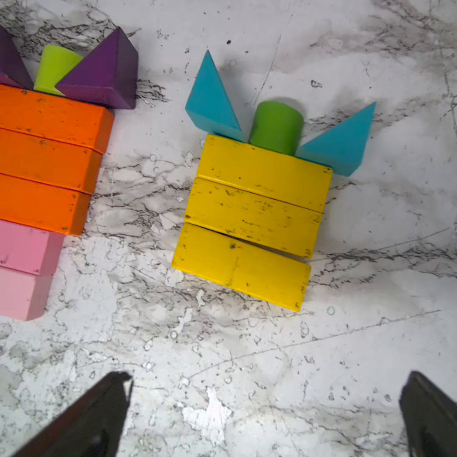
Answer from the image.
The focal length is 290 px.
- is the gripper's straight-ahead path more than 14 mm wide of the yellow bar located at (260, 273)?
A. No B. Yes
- B.
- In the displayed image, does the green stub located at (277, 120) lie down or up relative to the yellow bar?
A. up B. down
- A.
